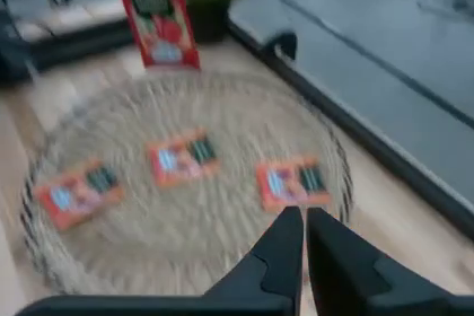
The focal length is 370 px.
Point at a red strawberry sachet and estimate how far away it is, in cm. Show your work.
Position in the image: (156, 9)
Opposite edges: (133, 35), (189, 22)
Apparent span = √((189 - 133)² + (35 - 22)²) = 57 px
True span ≈ 8.1 cm
Depth = focal length · true span / apparent span = 370 · 8.1 / 57 = 52.6 cm
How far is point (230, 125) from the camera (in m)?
0.489
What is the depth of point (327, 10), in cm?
269.1
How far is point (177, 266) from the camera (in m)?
0.350
